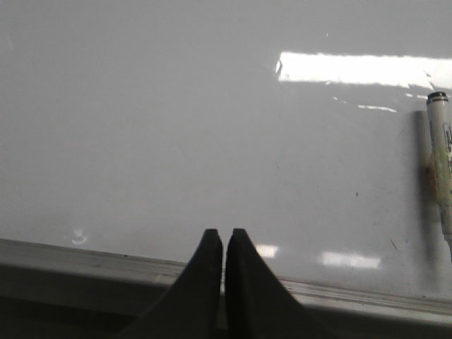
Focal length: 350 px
<question>how far forward along the gripper's pointing direction is the marker relative to the finger tips
Give it in centimeters. Reply in plain English.</question>
<answer>17 centimeters along the approach axis.</answer>
<question>Move the jaws to point at the marker: how far each way (centimeters)? Reply in plain English.</question>
<answer>The move is 16 centimeters to the right and 2 centimeters up.</answer>
